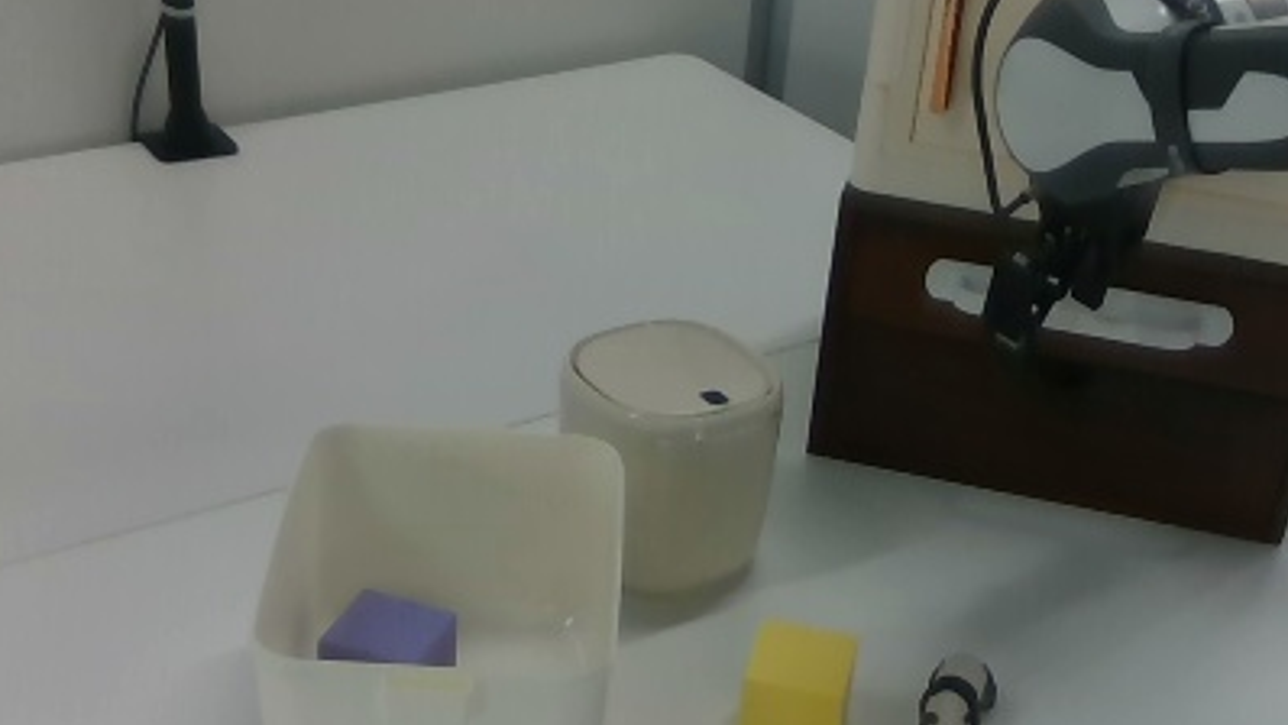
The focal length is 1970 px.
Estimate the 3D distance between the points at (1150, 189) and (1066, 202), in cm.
4.9
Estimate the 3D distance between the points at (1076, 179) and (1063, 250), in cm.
20.7
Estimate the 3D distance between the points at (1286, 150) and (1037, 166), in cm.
16.7
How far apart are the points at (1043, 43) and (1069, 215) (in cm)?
21.4
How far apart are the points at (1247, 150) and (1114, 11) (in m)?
0.133
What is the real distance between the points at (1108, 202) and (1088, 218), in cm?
1.6
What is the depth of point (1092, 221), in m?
1.152
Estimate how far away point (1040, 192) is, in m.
1.164
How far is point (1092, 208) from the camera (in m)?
1.145
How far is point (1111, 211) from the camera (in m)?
1.146
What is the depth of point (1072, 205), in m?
1.149
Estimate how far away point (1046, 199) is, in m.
1.160
